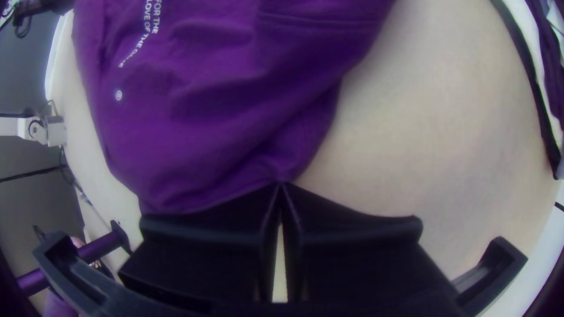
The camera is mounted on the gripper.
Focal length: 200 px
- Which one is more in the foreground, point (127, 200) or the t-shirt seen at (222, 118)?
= t-shirt seen at (222, 118)
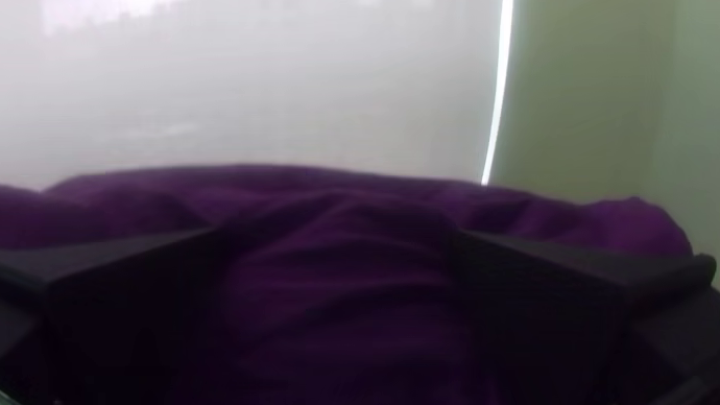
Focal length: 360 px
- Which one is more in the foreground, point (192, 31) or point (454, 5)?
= point (192, 31)
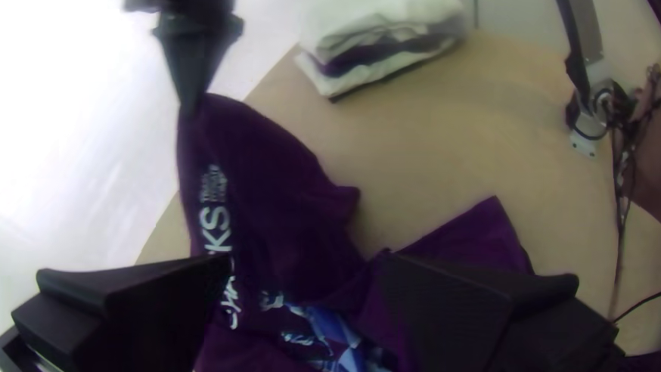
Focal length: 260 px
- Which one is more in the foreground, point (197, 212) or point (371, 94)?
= point (197, 212)
